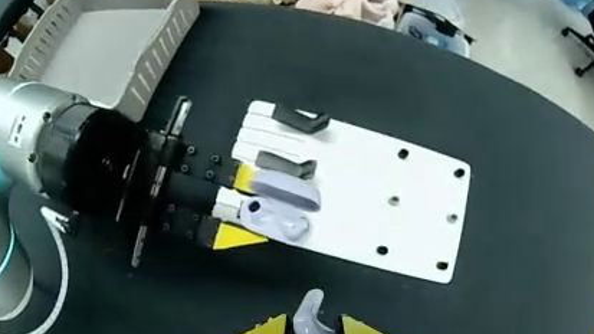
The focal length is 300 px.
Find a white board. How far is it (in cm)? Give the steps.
Pixel: (393, 195)
Edges: (332, 254), (364, 129)
Size in the image = √((364 − 332)² + (254 − 129)²) = 129 px
Physical size ≈ 15.8 cm
Distance from the camera = focal length × physical size ÷ size in the image = 300 × 15.8 ÷ 129 = 36.7 cm
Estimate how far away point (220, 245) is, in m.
0.200
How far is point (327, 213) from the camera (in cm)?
34.8
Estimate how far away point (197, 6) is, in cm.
38.7
